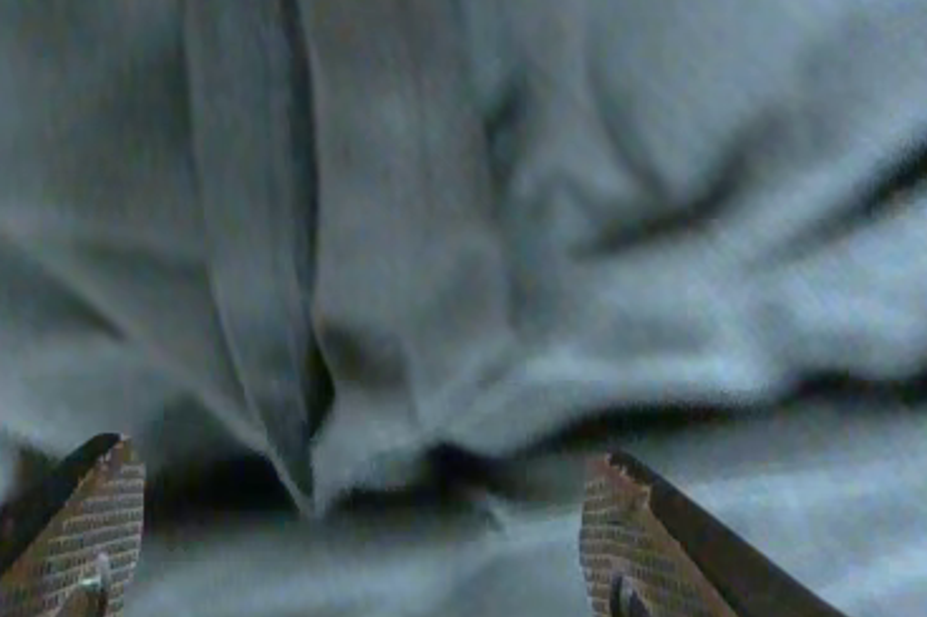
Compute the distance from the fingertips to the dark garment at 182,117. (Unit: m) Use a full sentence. The gap from the gripper tips to the dark garment at 182,117 is around 0.094 meters.
